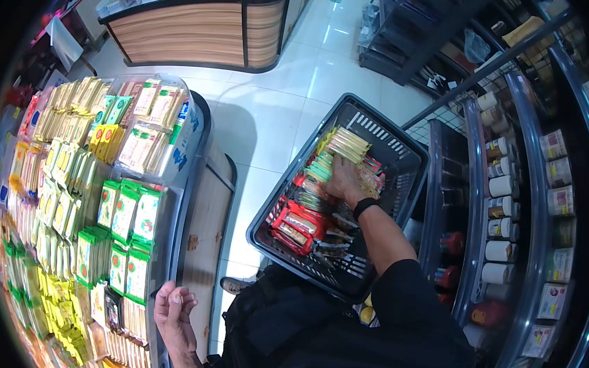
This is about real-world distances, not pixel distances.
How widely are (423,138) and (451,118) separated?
21.9cm

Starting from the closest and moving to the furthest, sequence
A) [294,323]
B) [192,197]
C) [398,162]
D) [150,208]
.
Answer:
[294,323] < [150,208] < [192,197] < [398,162]

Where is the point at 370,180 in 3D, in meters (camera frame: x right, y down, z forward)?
(0.254, -0.015, 0.685)

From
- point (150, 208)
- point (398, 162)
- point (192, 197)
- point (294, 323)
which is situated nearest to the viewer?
point (294, 323)

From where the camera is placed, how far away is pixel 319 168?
610 mm

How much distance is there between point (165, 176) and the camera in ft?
1.45

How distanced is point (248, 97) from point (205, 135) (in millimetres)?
950

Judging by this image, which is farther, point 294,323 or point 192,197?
point 192,197

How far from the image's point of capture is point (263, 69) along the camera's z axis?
1.42 meters

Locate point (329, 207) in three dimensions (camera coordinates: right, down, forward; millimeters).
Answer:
(103, 68, 624)

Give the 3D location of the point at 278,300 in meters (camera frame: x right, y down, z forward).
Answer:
(-0.034, 0.219, 0.359)

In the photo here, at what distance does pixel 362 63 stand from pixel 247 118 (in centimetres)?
114.2

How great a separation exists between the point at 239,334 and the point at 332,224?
0.42 meters

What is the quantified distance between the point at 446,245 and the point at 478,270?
0.623 ft

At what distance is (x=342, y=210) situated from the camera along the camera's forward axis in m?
0.65

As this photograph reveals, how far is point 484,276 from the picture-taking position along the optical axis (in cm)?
32.4

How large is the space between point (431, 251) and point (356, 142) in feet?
1.40

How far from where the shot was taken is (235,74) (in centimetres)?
145.0

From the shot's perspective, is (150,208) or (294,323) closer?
(294,323)

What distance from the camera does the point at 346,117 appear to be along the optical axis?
0.62 metres

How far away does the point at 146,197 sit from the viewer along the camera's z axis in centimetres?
42.0

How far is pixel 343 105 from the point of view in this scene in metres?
0.56

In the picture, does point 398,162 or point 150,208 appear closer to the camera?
point 150,208
